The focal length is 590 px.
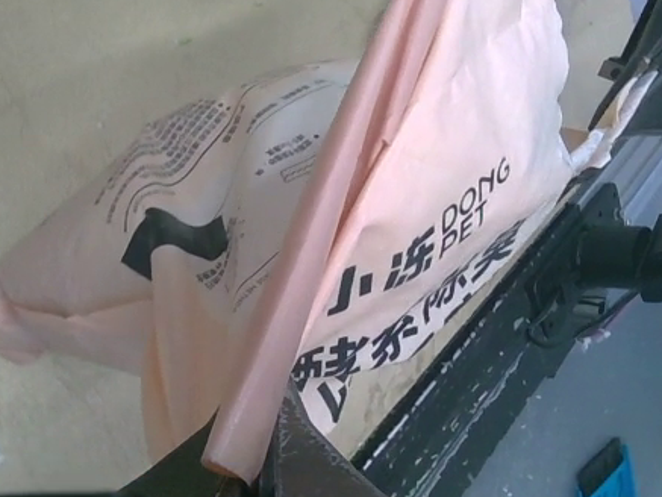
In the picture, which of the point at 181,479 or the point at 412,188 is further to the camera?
the point at 412,188

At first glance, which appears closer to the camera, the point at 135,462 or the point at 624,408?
the point at 135,462

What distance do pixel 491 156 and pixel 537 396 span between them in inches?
19.62

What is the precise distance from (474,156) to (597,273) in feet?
1.669

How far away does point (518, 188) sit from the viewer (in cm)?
16.6

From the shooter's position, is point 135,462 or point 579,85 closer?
point 135,462

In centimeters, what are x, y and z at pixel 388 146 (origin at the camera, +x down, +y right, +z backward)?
(-2.1, 1.2, -12.2)

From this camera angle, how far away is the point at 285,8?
0.365m

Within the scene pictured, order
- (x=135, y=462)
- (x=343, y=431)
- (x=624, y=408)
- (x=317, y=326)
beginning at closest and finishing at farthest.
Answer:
(x=317, y=326) → (x=135, y=462) → (x=343, y=431) → (x=624, y=408)

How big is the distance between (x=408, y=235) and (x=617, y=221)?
2.008 feet

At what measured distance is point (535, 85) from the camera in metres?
0.163

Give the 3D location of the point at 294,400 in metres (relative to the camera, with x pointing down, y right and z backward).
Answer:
(0.031, -0.008, -0.119)

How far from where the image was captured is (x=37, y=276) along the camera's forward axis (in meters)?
0.226

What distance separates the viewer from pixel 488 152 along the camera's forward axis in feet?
0.492

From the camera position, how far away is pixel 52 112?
0.273 m

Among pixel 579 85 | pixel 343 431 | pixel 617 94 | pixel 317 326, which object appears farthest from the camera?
pixel 579 85

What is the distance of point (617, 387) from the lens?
2.369ft

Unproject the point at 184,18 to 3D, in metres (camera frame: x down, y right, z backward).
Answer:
(-0.123, -0.079, -0.319)

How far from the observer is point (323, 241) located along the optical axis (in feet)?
0.360

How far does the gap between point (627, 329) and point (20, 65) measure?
71.4cm

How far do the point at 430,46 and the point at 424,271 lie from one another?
0.052 meters

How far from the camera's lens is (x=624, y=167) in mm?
702

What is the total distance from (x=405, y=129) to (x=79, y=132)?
211 millimetres
